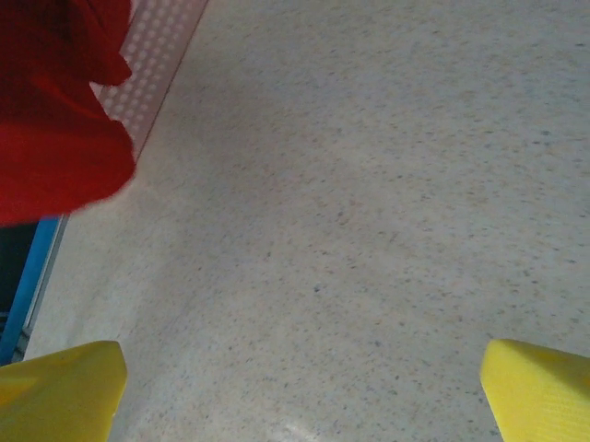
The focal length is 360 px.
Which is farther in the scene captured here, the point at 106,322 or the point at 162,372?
the point at 106,322

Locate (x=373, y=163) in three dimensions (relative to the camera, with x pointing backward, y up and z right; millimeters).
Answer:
(-329, 56, 71)

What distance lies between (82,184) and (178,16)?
30.8 cm

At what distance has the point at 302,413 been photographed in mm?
319

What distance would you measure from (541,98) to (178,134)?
0.397 metres

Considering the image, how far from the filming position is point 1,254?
0.605m

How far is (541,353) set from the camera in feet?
0.263

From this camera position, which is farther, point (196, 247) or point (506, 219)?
point (196, 247)

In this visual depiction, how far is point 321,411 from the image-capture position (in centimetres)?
31.1

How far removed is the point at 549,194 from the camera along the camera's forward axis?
10.11 inches

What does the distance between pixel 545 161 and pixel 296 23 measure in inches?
11.66

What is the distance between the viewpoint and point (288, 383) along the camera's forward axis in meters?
0.331

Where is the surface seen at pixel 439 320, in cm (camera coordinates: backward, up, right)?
(-27.8, -7.4, 11.0)

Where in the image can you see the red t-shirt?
(55, 120)

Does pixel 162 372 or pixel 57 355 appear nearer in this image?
pixel 57 355

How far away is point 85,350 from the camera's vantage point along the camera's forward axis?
0.084 metres

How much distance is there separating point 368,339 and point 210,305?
17.9cm

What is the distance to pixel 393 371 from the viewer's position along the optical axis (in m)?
0.288
